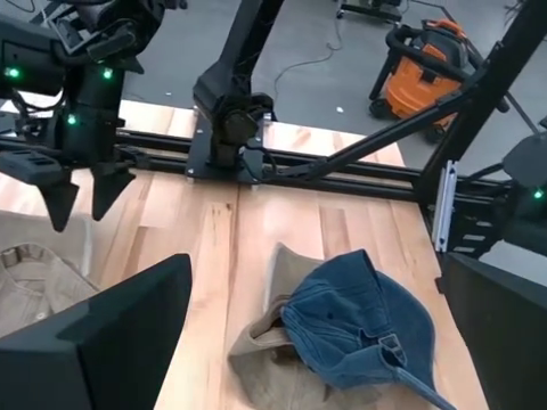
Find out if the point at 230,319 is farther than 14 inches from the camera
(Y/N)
Y

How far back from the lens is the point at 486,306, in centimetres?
Close to 8.5 centimetres.

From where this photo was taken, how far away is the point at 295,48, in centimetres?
The depth is 303.9 centimetres.

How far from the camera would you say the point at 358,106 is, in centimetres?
258.7 centimetres from the camera.

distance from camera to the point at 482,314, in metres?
Roughly 0.087 metres.

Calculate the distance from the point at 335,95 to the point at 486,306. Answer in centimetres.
Roughly 270.1 centimetres.

